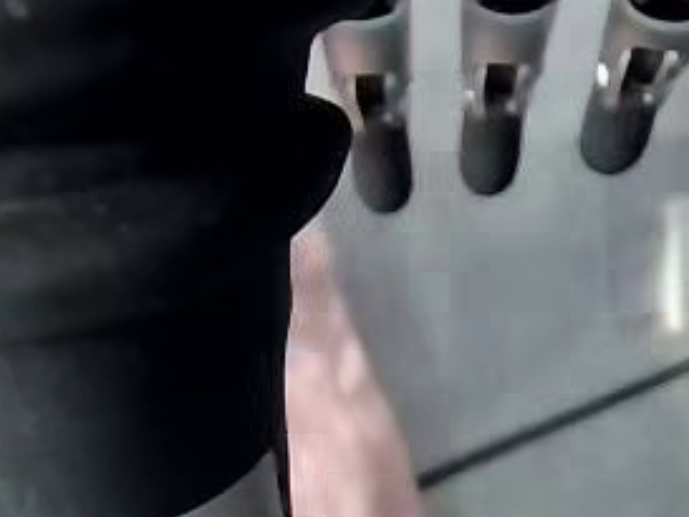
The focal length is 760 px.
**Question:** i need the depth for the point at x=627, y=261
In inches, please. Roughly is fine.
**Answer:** 18 inches

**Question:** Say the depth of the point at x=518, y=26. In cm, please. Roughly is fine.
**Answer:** 13 centimetres

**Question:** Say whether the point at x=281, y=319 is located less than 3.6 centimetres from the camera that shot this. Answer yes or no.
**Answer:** no

